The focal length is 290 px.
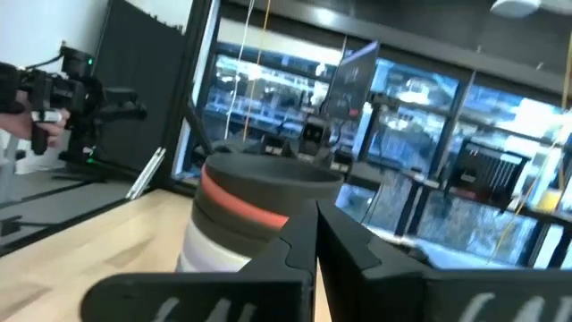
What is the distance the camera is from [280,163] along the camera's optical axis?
0.376 meters

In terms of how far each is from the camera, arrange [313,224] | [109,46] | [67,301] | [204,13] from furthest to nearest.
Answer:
[109,46] → [204,13] → [67,301] → [313,224]

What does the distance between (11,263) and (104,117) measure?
538 millimetres

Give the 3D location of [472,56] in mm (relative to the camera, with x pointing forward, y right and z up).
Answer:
(3630, 2286, 1329)

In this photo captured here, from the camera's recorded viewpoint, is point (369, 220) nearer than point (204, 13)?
No

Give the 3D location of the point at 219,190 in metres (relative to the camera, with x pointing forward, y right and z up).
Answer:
(0.264, -0.065, -0.026)

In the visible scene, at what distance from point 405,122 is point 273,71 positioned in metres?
1.881

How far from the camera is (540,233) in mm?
3709

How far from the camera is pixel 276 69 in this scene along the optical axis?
12.388ft

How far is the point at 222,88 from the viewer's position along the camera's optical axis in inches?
149.60

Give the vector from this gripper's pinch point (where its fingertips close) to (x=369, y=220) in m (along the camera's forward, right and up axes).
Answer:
(3.820, 1.051, -0.772)

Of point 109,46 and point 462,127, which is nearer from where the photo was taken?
point 109,46

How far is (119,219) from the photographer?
55.5cm

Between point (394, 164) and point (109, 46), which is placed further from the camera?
point (394, 164)

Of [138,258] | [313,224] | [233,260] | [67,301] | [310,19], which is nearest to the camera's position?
[313,224]

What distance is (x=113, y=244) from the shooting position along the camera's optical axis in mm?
470

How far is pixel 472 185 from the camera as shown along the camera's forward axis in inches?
89.02

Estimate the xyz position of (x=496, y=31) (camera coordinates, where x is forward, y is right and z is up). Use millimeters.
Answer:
(3568, 2549, 1619)

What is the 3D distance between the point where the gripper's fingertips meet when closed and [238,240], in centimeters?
16.9

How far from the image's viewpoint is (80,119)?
2.473ft

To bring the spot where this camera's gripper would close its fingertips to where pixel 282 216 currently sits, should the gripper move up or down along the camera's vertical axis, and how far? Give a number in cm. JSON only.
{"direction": "down", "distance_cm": 3.0}

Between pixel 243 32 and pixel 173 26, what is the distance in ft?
2.869

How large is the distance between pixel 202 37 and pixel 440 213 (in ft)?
12.765

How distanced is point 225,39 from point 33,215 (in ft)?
12.222

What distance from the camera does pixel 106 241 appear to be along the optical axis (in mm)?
474

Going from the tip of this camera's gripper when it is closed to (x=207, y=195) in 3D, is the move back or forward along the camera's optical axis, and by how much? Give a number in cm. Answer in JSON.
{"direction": "forward", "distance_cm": 16.4}

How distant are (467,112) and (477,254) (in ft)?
6.246
